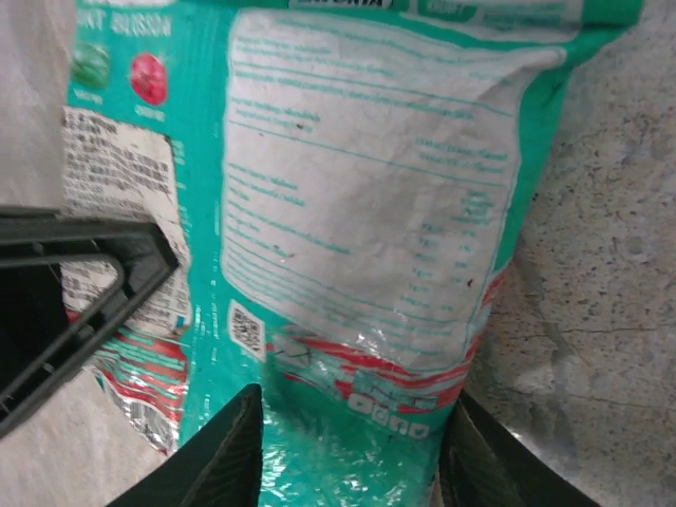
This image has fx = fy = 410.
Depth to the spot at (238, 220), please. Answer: 9 centimetres
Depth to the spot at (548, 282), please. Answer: 8 centimetres
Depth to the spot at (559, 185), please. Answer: 7 centimetres
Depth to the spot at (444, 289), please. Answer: 7 centimetres
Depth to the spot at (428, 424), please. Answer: 8 centimetres
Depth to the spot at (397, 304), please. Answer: 8 centimetres
